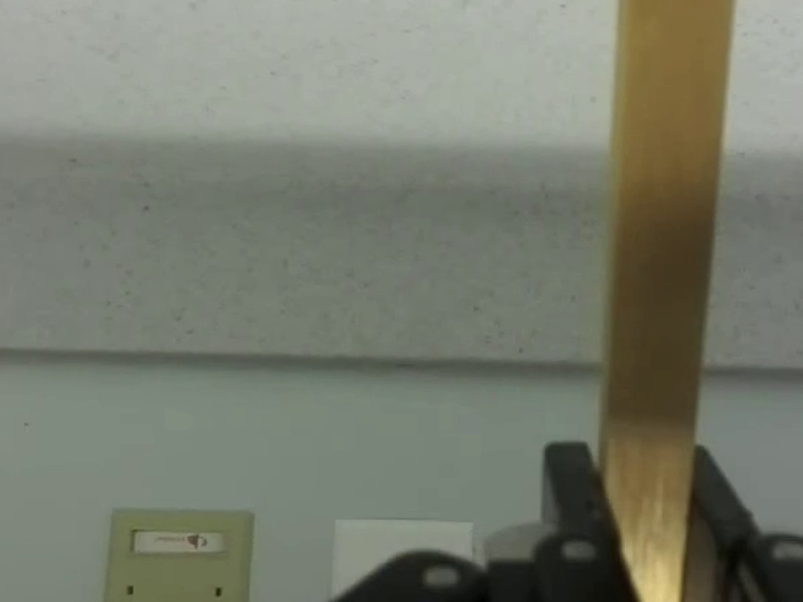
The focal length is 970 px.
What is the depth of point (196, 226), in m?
0.51
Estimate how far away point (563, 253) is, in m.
0.51
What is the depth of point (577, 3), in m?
0.37
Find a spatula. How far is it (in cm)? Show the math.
Location: (672, 170)
Edges: (609, 269), (709, 273)
Size in the image = √((709 − 609)² + (273 − 269)²) = 100 px
Actual size ≈ 1.3 cm
Distance from the camera = focal length × actual size / size in the image = 970 × 1.3 / 100 = 12.6 cm
